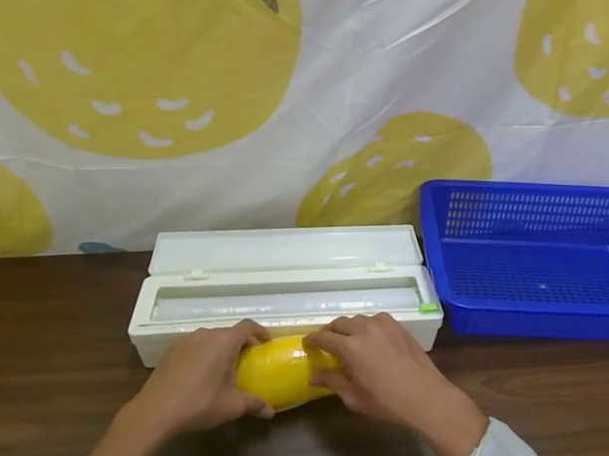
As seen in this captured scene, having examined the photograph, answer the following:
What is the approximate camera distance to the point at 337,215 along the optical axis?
2.512 ft

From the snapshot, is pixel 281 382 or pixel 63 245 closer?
pixel 281 382

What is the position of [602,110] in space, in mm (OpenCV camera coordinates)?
(408, -177, 657)

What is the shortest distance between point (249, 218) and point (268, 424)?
29.9 cm

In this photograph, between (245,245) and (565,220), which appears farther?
(565,220)

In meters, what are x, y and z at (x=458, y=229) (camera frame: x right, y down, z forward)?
(0.238, 0.003, 0.772)

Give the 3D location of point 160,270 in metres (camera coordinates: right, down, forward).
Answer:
(-0.169, 0.055, 0.626)

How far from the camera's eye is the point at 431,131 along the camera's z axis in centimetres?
67.3

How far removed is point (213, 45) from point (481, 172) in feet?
1.433

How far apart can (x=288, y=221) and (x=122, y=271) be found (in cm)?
24.4

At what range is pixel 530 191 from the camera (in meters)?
0.720

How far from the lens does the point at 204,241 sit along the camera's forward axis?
665 mm

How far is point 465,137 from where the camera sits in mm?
688

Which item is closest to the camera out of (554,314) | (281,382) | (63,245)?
(281,382)

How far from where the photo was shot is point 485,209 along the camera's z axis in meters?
0.749

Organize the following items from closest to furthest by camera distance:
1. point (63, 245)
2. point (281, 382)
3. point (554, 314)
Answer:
1. point (281, 382)
2. point (554, 314)
3. point (63, 245)

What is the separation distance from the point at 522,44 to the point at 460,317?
0.384 metres

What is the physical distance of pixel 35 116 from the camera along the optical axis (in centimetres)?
54.6

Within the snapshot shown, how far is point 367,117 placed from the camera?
599mm

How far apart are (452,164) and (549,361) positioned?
31.3 cm

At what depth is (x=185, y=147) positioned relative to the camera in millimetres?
601

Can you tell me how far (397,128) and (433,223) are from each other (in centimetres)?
14.7
